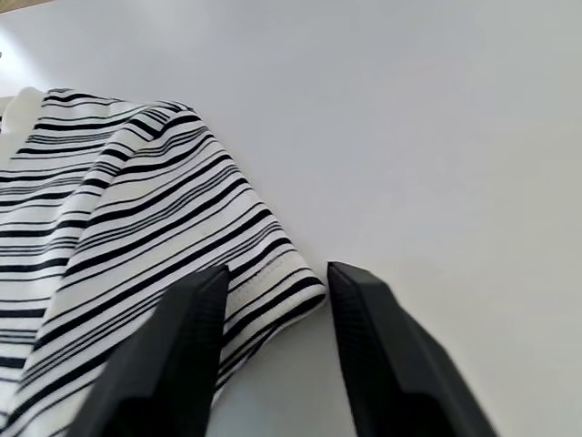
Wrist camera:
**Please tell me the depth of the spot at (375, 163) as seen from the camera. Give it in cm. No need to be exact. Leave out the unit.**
13

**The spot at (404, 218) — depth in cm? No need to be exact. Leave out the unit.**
11

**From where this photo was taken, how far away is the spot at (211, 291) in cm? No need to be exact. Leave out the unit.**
8

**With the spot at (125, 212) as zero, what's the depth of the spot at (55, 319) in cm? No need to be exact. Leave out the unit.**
-2

